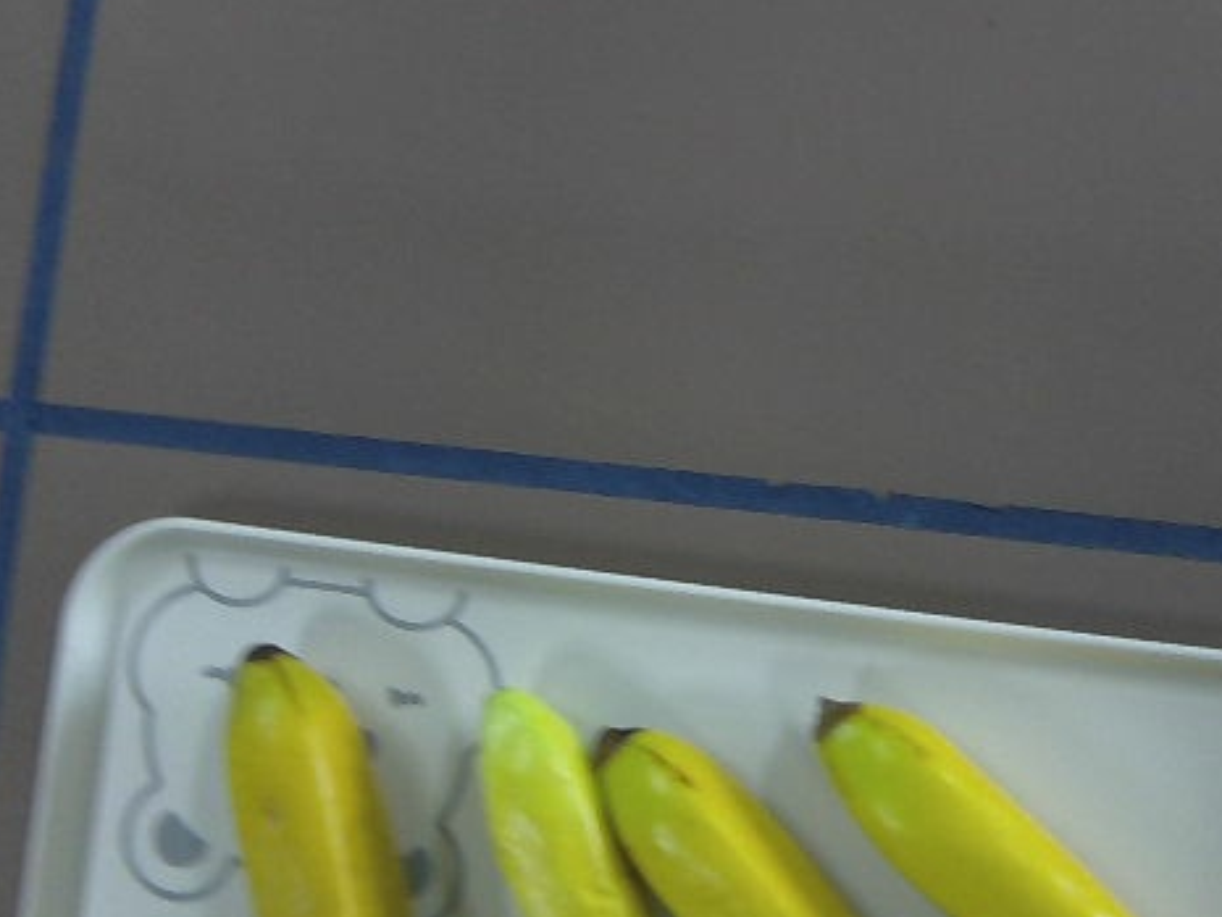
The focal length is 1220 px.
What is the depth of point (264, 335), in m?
0.382
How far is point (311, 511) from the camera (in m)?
0.373
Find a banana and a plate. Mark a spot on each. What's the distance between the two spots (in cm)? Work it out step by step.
Banana: at (960, 839), depth ~ 31.9 cm
Plate: at (1218, 779), depth ~ 34.7 cm
Offset across the image ~ 7.9 cm
Depth offset = 34.7 - 31.9 = 2.8 cm
Total distance = sqrt(offset across the image**2 + depth offset**2) = sqrt(7.9**2 + 2.8**2) = 8.4 cm
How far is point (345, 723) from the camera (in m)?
0.343
